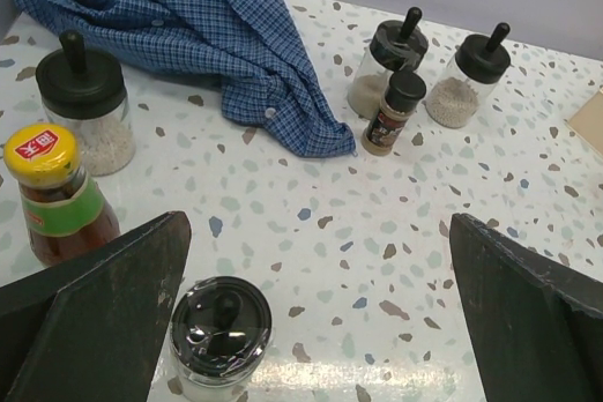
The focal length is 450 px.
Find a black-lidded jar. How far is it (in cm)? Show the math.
Pixel: (222, 319)
Edges: (171, 341), (269, 341)
Size in pixels = 269 - 171 = 98 px
True size ≈ 5.8 cm
Distance = focal length · true size / size in pixels = 450 · 5.8 / 98 = 26.6 cm
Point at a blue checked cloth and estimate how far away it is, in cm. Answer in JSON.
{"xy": [176, 7], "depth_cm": 49.0}
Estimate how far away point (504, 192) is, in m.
0.557
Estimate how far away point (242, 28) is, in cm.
51.9
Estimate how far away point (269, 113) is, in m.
0.493
